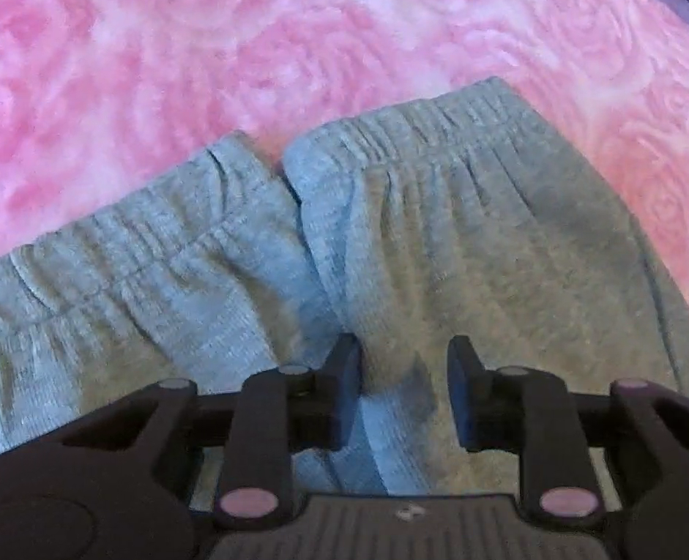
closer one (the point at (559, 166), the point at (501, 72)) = point at (559, 166)
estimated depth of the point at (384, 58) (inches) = 9.7
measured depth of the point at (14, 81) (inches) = 6.7
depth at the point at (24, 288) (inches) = 5.8
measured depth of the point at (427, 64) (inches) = 10.0
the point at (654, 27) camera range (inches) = 13.7
